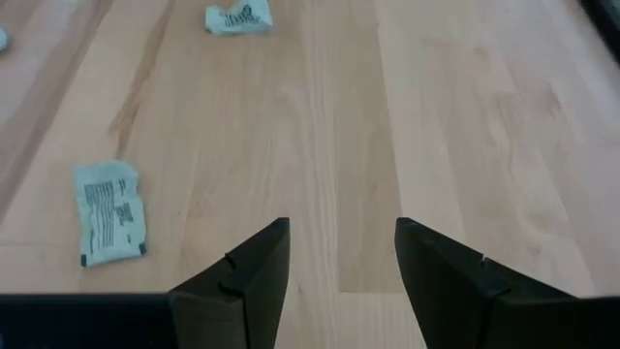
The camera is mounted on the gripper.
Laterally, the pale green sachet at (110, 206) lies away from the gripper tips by 13 centimeters to the left.
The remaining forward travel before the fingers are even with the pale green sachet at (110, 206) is 7 centimeters.
